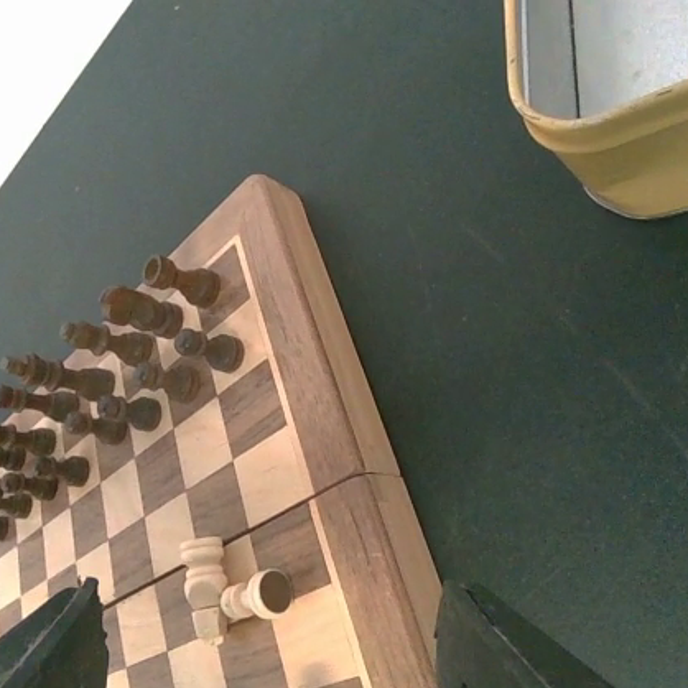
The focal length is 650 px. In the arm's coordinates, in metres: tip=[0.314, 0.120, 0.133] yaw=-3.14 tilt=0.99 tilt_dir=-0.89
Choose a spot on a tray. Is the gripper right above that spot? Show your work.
Tray: pixel (621, 165)
Where the gripper would land: (573, 594)
Error right in the image ≈ 0.036 m
Error up in the image ≈ 0.105 m
Image right, in the arm's axes = (cos(yaw), sin(yaw)) = (cos(-3.14), sin(-3.14)) = (-1.000, -0.002)
Image up, in the arm's axes = (-sin(yaw), cos(yaw)) = (0.002, -1.000)
Move = error right × image right + error up × image up = 0.036 × (-1.000, -0.002) + 0.105 × (0.002, -1.000) = (-0.036, -0.105) m
Goal = tip + move = (0.314, 0.120) + (-0.036, -0.105) = (0.278, 0.015) m
Distance to move = √((-0.036)² + (-0.105)²) = 0.111 m
Lined up (within 0.02 m)? 0.111 ≥ 0.02, so no
